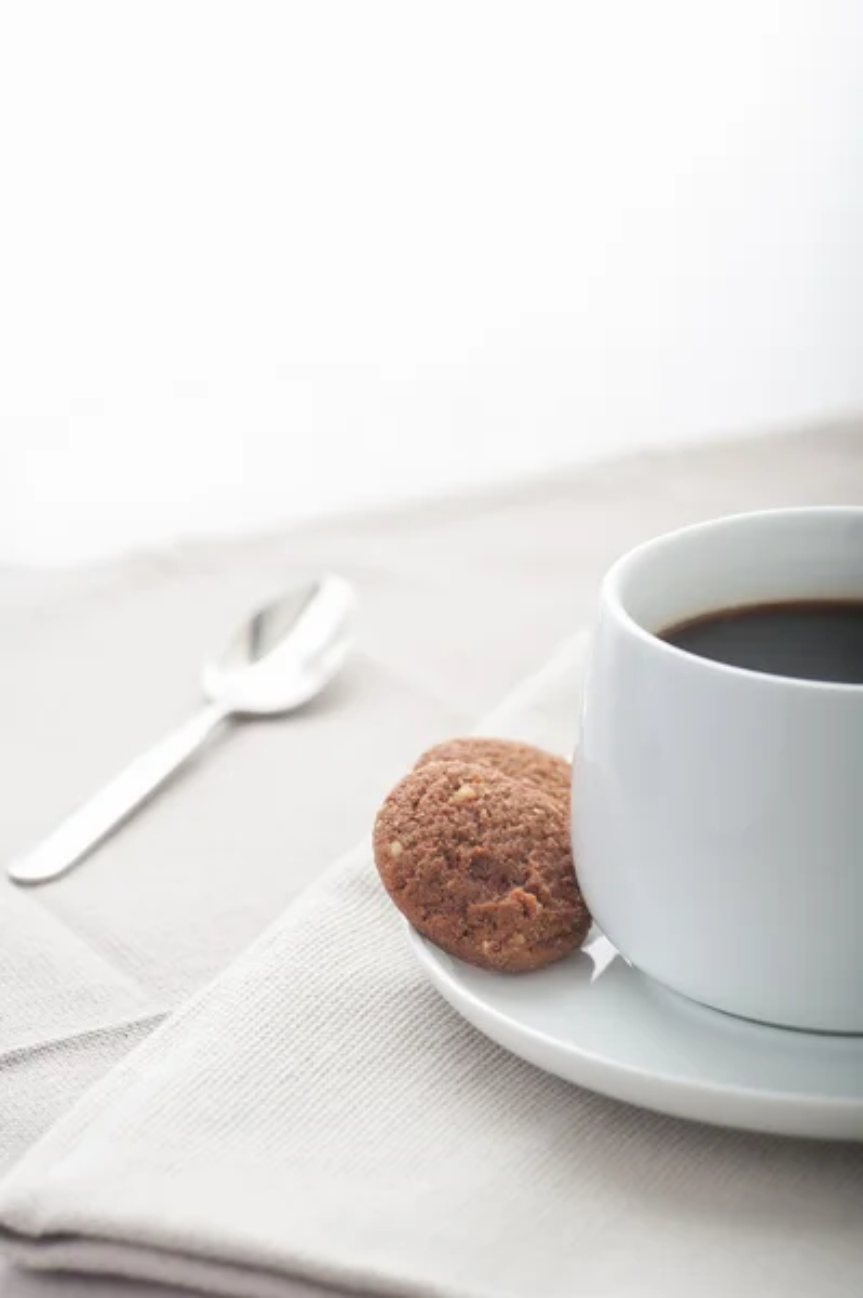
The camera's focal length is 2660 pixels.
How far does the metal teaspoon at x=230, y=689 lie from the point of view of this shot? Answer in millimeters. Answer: The metal teaspoon at x=230, y=689 sits about 643 millimeters away.
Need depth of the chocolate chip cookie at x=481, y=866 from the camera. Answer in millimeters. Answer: 492 millimeters.
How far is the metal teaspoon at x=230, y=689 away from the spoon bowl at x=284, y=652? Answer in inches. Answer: It comes to 0.7 inches.
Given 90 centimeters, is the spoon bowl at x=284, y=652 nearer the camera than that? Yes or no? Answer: Yes
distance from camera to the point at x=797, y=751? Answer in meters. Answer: I'd estimate 0.456 meters.
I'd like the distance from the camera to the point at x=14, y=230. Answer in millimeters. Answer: Estimated at 857 millimeters.
